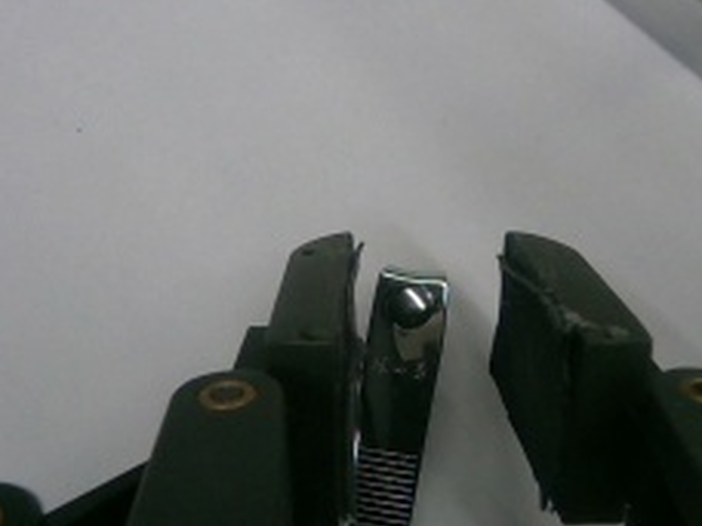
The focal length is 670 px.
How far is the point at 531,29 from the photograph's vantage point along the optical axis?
0.458 feet

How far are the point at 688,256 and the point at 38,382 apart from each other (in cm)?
11.8

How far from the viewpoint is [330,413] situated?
0.250 ft

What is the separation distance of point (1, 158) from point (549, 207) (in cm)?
10.7

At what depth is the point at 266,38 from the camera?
143 millimetres

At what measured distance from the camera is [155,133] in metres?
0.136

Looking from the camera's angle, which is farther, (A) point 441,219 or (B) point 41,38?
(B) point 41,38

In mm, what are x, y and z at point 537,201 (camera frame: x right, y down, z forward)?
(35, -11, 125)

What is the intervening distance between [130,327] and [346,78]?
0.065m

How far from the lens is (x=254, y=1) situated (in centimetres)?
14.7

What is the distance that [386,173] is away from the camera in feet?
0.424

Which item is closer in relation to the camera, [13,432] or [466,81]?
[13,432]

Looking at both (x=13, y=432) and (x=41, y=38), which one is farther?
(x=41, y=38)

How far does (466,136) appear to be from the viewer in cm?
13.1

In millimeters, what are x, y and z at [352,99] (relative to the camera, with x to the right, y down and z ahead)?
(1, -32, 136)

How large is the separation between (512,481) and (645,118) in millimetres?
75

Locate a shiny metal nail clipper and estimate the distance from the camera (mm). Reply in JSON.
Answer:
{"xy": [395, 456], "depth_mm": 93}

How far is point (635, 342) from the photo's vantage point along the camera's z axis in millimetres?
72
